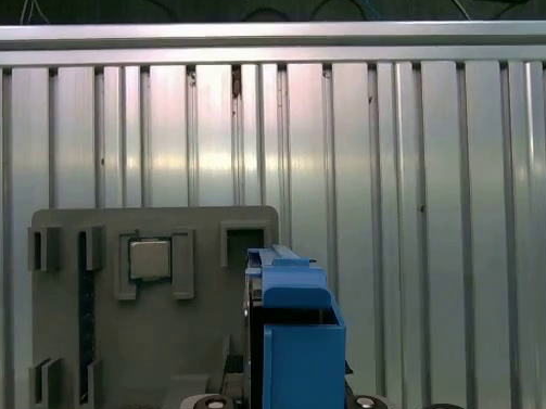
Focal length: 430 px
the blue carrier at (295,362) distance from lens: 0.109m
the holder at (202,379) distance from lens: 0.354m
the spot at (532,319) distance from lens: 0.387m
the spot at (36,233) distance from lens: 0.333m
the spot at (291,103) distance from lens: 0.380m
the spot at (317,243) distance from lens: 0.376m
